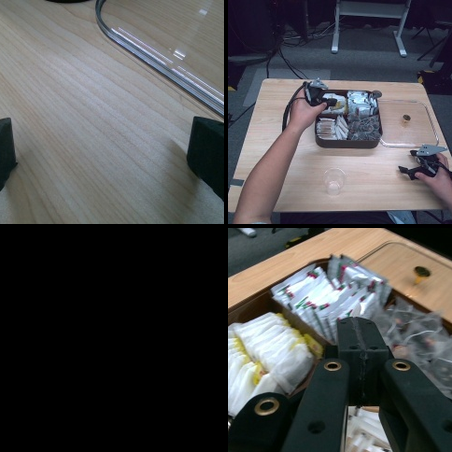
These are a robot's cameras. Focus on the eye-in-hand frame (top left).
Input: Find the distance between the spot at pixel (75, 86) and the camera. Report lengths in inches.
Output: 4.6 inches
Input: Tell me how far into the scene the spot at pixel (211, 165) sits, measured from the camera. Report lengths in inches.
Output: 3.2 inches
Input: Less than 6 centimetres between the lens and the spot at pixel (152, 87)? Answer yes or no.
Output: no
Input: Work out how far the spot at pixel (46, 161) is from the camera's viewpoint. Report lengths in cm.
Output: 9.4 centimetres
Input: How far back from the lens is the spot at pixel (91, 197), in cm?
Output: 8.9 centimetres
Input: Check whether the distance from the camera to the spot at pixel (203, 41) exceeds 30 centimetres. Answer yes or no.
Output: no
